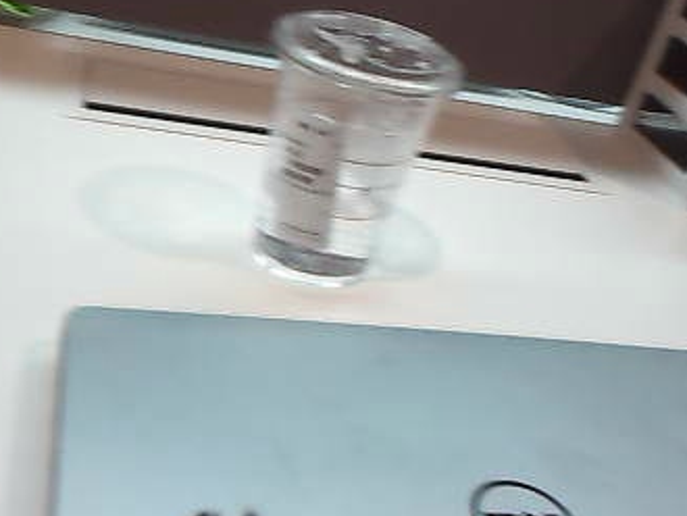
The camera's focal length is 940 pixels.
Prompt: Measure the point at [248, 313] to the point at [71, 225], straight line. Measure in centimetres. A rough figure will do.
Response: I'd say 10 centimetres.

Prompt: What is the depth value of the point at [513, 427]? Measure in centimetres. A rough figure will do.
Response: Roughly 39 centimetres.

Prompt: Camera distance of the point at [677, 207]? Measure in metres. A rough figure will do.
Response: Its depth is about 0.71 metres.

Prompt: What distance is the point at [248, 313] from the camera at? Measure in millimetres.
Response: 445 millimetres.

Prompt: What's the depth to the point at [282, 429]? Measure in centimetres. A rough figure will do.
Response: About 35 centimetres from the camera.

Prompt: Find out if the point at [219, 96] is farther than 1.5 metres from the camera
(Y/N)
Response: N

